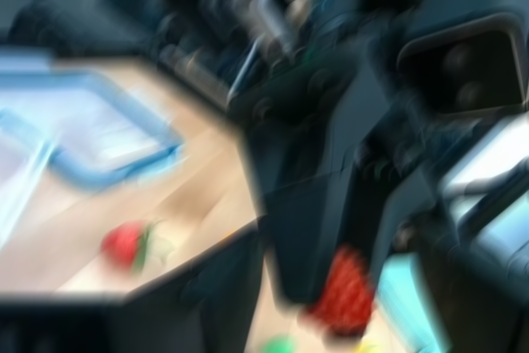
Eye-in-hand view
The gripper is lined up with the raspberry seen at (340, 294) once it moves 1 mm right and 4 mm down.
